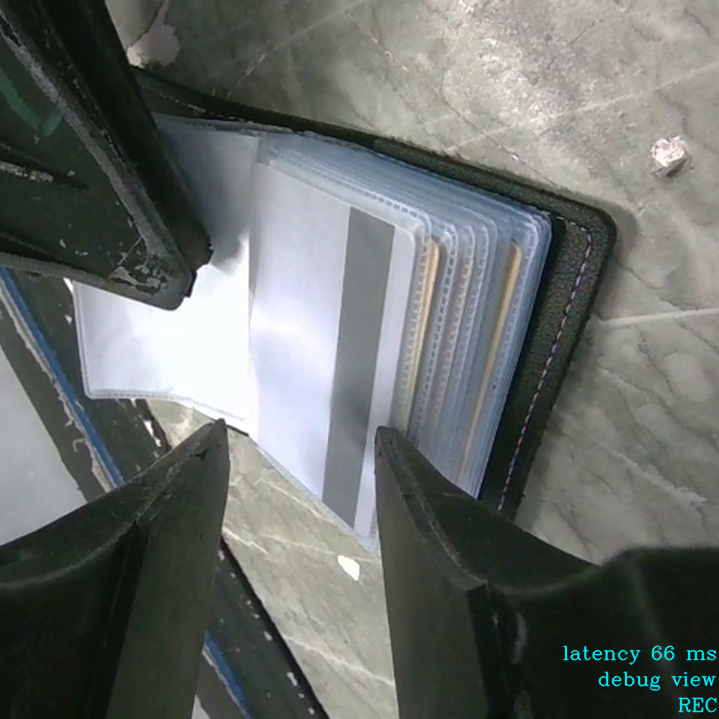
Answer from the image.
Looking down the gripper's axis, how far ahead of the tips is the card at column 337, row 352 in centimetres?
1.8 centimeters.

